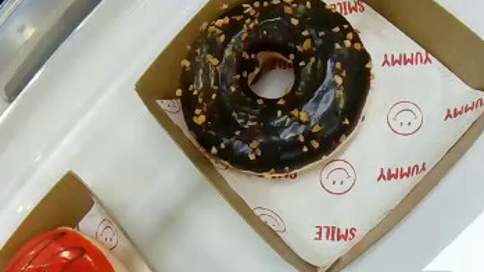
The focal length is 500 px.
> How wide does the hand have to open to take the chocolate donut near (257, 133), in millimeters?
93 millimeters
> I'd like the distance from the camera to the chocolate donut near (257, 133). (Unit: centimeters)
23 centimeters
